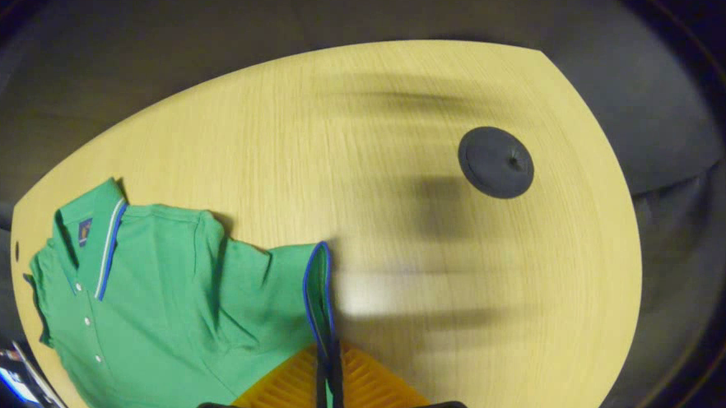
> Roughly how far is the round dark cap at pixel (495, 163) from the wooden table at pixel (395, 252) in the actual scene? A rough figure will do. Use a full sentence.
In the real scene, the round dark cap at pixel (495, 163) and the wooden table at pixel (395, 252) are separated by 94 mm, point to point.
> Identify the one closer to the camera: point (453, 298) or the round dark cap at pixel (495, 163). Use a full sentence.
Weighing point (453, 298) against the round dark cap at pixel (495, 163) for camera distance, the nearer is point (453, 298).
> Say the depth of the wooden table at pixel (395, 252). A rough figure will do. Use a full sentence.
Along the camera's viewing axis, the wooden table at pixel (395, 252) is 146 mm out.
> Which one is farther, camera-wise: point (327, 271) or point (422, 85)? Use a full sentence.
Seen from the camera, of point (327, 271) and point (422, 85) the further one is point (422, 85).
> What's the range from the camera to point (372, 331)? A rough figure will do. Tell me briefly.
Point (372, 331) is at a depth of 134 mm.
